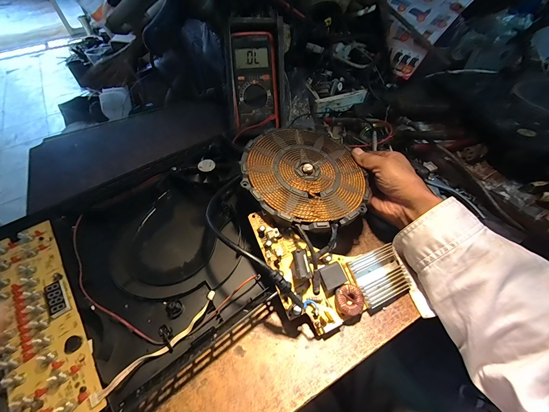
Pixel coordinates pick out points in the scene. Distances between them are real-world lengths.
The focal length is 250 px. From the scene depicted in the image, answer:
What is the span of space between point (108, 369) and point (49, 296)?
11.0cm

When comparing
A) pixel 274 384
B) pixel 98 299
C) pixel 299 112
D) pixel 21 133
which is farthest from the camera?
pixel 21 133

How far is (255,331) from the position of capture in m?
0.297

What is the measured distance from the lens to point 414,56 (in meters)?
0.578

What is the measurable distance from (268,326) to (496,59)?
87.1cm

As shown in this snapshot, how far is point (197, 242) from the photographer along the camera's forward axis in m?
0.361

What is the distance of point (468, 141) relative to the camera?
471 millimetres

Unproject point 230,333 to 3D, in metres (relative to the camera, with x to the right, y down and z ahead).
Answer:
(-0.052, 0.150, 0.297)

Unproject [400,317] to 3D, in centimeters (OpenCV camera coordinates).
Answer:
(15.7, 13.8, 31.2)

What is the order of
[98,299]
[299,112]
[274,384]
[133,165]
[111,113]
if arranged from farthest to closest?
[111,113] > [299,112] > [133,165] > [98,299] > [274,384]

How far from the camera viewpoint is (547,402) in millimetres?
239

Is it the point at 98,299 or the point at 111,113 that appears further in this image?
the point at 111,113

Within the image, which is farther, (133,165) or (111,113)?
(111,113)

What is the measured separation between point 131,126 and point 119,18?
3.943 ft

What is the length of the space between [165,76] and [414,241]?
199.5 centimetres

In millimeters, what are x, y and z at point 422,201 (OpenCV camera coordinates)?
(185, -6, 314)

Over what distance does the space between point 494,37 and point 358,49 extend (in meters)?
0.364

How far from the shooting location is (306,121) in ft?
1.816

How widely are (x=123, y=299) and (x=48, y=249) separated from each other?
12.9 cm

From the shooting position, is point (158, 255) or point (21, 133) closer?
point (158, 255)

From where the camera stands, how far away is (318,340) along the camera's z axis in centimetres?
29.3

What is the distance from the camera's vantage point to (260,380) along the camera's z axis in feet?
0.879

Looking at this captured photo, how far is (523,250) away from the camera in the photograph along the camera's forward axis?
0.290 m
